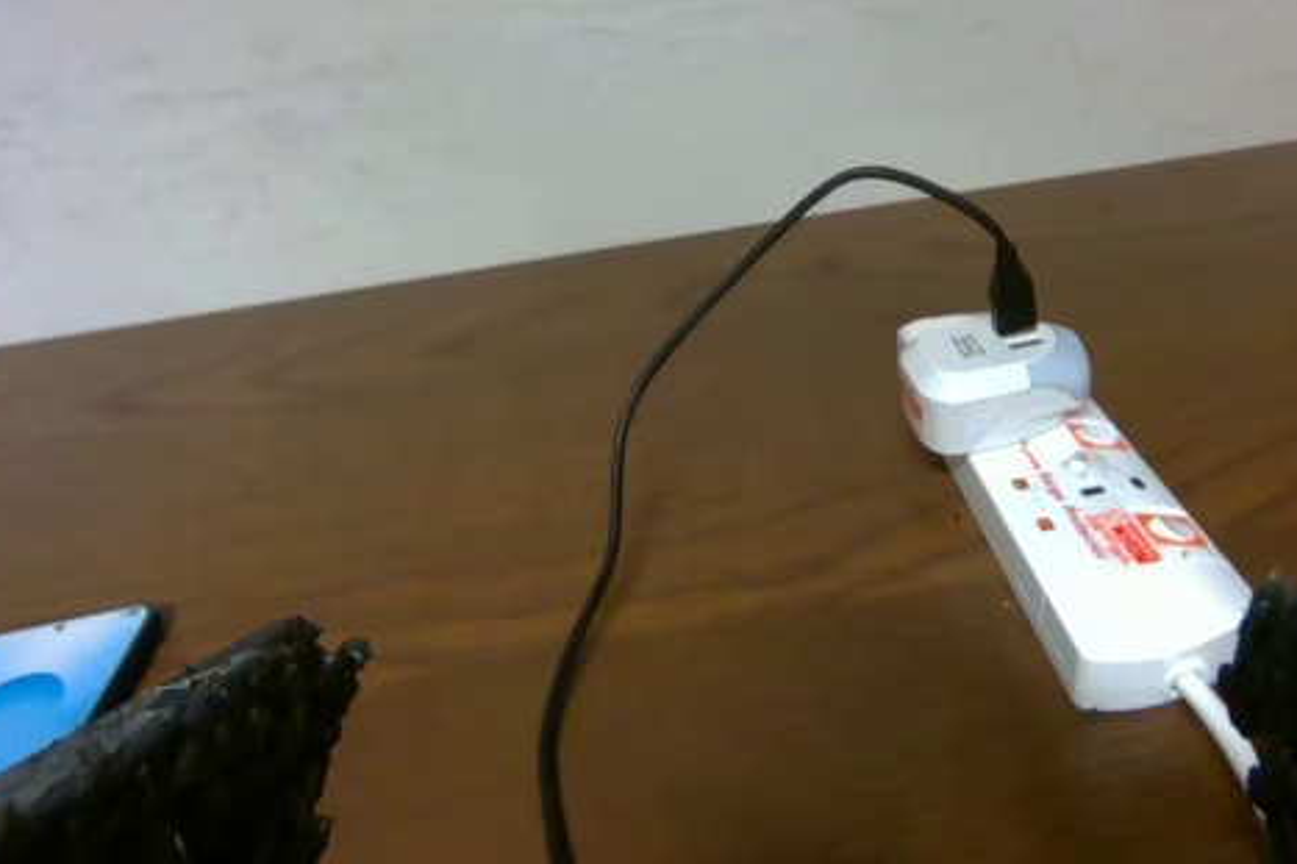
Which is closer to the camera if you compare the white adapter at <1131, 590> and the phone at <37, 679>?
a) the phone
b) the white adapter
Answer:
b)
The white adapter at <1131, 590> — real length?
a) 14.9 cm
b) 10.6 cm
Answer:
a)
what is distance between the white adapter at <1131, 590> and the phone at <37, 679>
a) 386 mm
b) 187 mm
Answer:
a)
